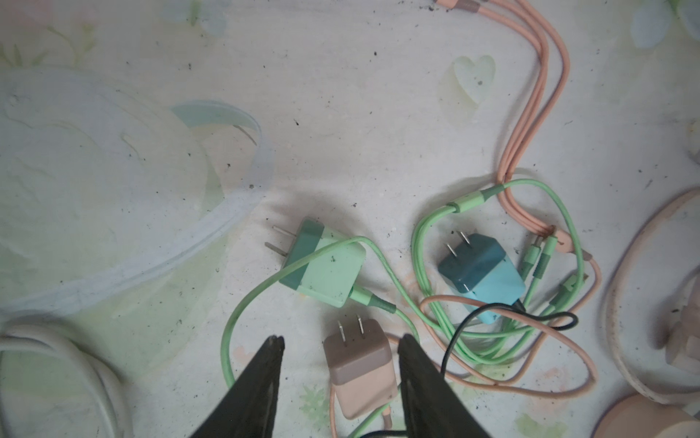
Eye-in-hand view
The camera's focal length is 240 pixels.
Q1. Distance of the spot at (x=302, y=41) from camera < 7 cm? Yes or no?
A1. no

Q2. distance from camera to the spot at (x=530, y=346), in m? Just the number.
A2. 0.208

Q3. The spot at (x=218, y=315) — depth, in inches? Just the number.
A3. 6.7

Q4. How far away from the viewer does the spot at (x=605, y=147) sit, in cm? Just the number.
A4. 20.3

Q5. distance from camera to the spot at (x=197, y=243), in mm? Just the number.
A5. 166

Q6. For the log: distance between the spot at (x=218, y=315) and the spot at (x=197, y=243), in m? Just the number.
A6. 0.049

